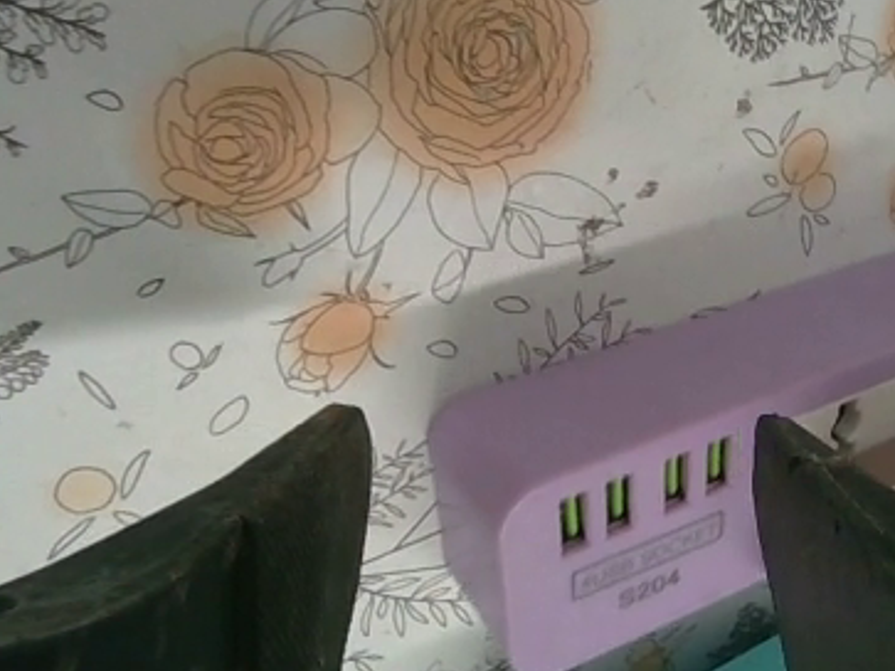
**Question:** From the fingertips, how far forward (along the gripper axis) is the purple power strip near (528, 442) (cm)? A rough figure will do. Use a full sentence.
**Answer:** Moving straight along its axis, the tool tip reaches the level of the purple power strip near (528, 442) after 1 cm.

